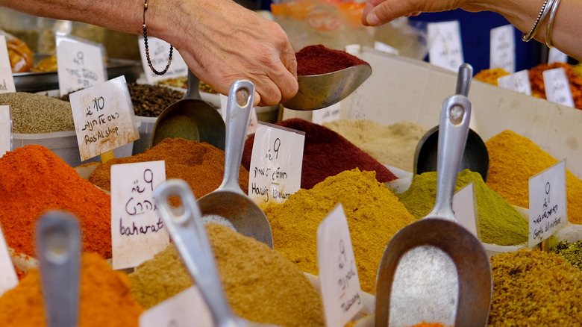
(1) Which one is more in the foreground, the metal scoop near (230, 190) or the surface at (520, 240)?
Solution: the metal scoop near (230, 190)
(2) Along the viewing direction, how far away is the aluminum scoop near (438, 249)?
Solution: 71.3 cm
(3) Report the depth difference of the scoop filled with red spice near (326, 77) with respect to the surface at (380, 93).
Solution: -44.6 cm
